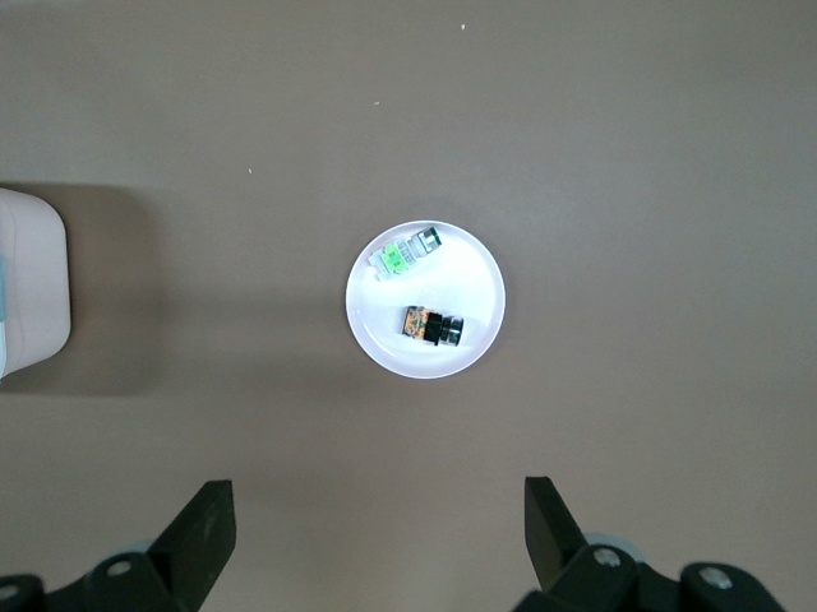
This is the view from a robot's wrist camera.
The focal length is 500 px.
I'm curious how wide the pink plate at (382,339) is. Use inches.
about 7.2 in
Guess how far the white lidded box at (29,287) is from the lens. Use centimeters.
about 50.9 cm
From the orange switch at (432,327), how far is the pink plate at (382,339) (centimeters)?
about 6.6 cm
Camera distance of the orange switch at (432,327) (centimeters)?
about 55.9 cm
